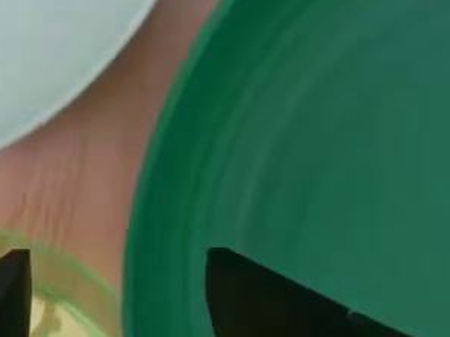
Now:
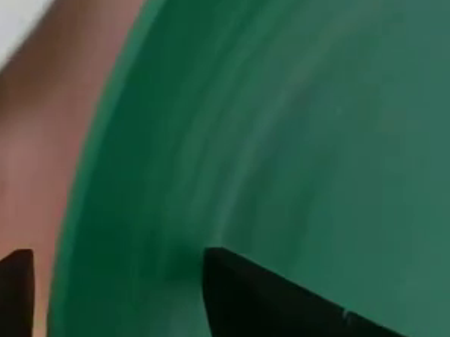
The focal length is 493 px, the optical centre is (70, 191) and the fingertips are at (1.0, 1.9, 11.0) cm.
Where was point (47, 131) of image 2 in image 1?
[121, 119]
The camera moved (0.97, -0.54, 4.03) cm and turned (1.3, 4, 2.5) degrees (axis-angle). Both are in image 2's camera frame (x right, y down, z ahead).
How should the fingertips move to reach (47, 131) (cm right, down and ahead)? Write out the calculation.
In image 1: (121, 119)
Lens distortion: small
With the camera's turn undone = (121, 119) rotated by (-1.3, -4, -2.5) degrees = (83, 129)
Shift in x = 83 - 47 = 36 px
Pixels from centre = 83 - 70 = 13 px
Depth = (focal length * move right - pixels from centre * move ahead) / shift = (493 * 0.97 - 13 * 4.03) / 36 = (478.21 - 52.39) / 36 = 425.82 / 36 = 11.8 cm
Right of the camera = (x - centre x) * depth / focal length = (47 - 70) * 11.8 / 493 = -0.6 cm
Down from the camera = (y - centre y) * depth / focal length = (131 - 191) * 11.8 / 493 = -1.4 cm
Offset = (right, down, depth) - fingertips = (-0.6, -1.4, 11.8) - (1.0, 1.9, 11.0) = (-1.6, -3.3, 0.8) cm
Is that point where the fingertips would close? no
